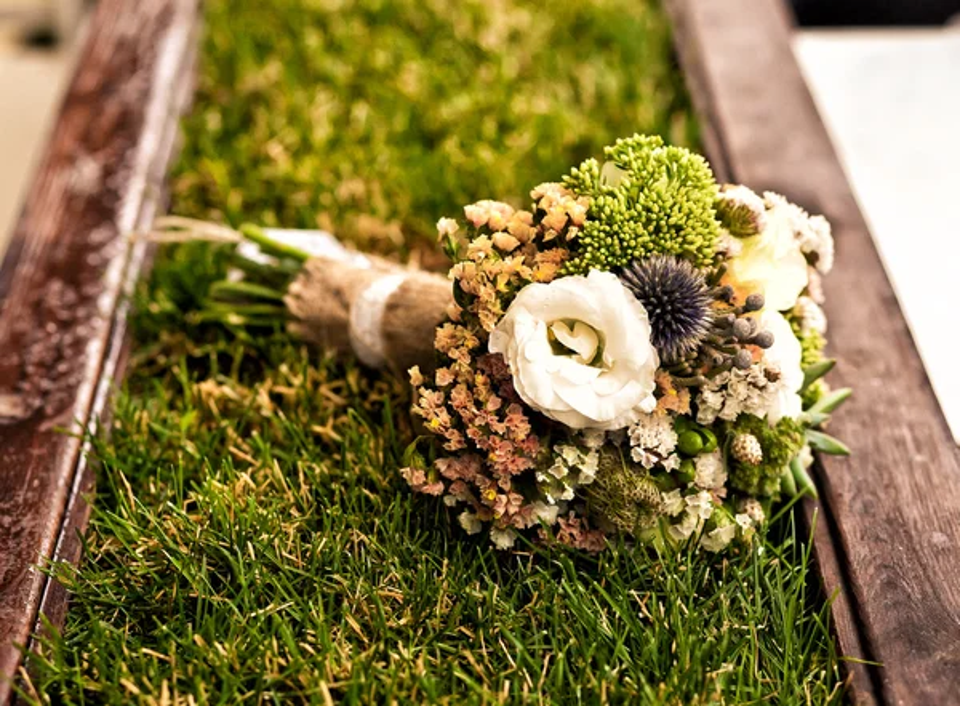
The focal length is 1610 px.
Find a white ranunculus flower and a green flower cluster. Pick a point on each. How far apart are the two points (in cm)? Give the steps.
White ranunculus flower: at (580, 351), depth ~ 65.5 cm
Green flower cluster: at (645, 205), depth ~ 67.4 cm
Difference in the image plane ~ 6.7 cm
Depth difference = 67.4 - 65.5 = 1.9 cm
Total distance = sqrt(difference in the image plane**2 + depth difference**2) = sqrt(6.7**2 + 1.9**2) = 7.0 cm
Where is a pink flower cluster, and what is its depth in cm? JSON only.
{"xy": [484, 377], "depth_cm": 68.2}
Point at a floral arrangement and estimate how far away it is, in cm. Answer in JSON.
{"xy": [583, 348], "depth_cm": 65.5}
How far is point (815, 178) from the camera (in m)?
0.931
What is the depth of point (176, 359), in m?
0.859
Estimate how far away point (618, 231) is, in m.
0.669
